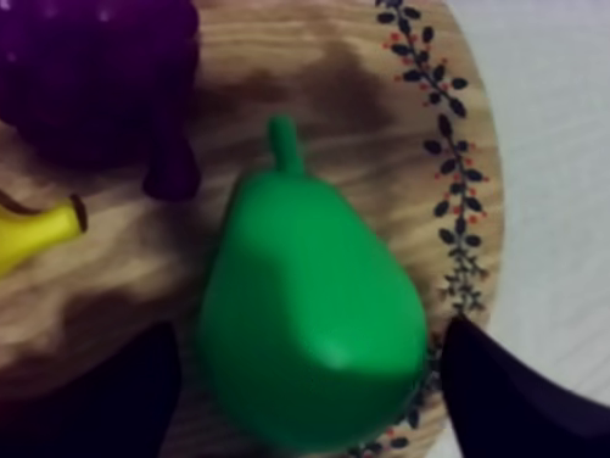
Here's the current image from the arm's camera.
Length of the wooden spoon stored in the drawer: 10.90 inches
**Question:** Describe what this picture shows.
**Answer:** A green toy pear sits on a round wood-patterned surface with a leafy border, with part of a purple bunch of grapes and the tip of something yellow at the left, and dark gripper fingers at the bottom.

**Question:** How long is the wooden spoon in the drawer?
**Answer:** The wooden spoon is 10.90 inches long.

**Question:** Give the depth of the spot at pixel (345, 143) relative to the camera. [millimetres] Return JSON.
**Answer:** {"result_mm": 160}

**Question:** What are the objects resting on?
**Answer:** They are on a round, wood-patterned plate or board decorated with dark leaves and red dots near its edge.

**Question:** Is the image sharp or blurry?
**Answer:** It is somewhat blurry and soft, with little fine detail.

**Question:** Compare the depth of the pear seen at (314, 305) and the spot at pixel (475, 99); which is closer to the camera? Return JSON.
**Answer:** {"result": "pear seen at (314, 305)"}

